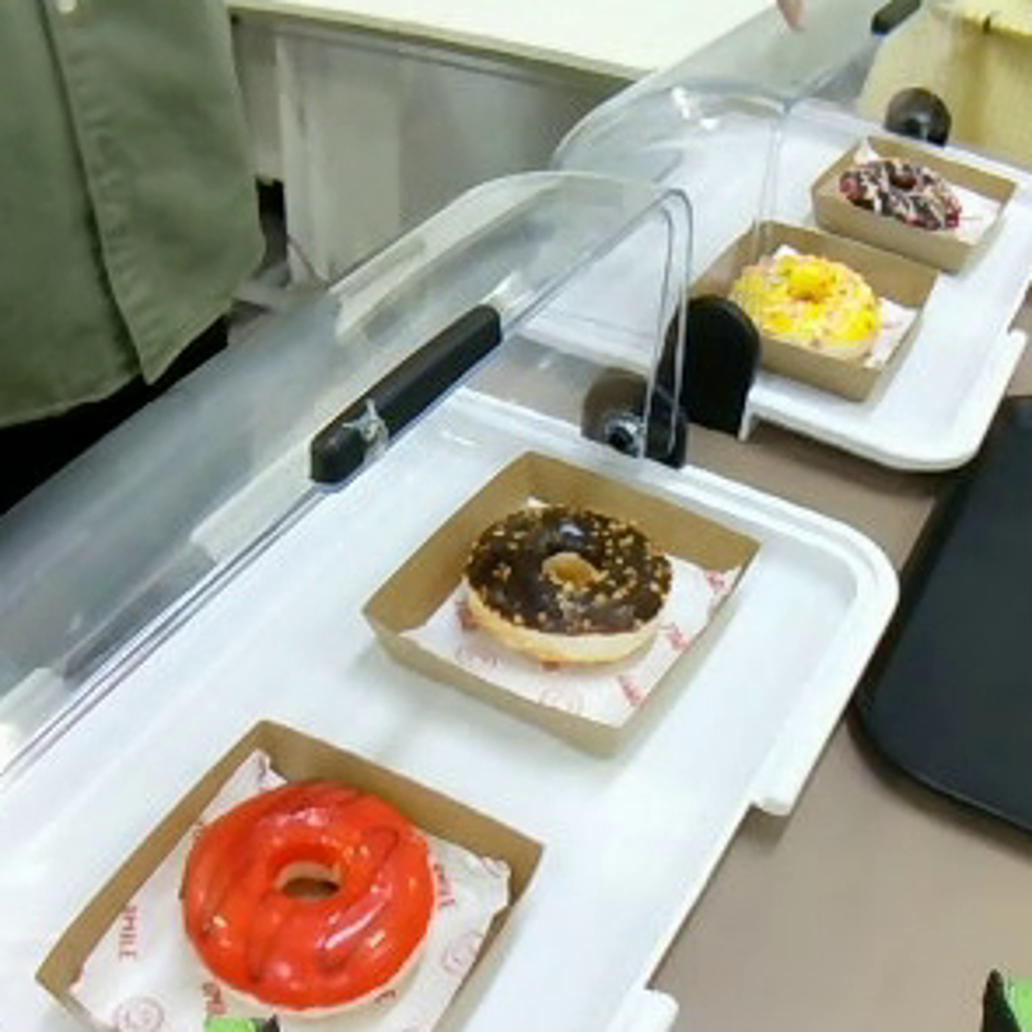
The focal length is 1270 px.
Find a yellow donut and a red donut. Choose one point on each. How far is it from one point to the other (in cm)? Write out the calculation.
Yellow donut: pixel (813, 302), depth ≈ 76.2 cm
Red donut: pixel (323, 942), depth ≈ 42.2 cm
Gap across the image ≈ 40.0 cm
Depth gap = 76.2 − 42.2 = 34.0 cm
Distance = √(gap across the image² + depth gap²) = √(40.0² + 34.0²) = 52.5 cm
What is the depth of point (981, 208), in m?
0.92
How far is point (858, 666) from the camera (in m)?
0.55
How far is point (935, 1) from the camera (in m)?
0.86
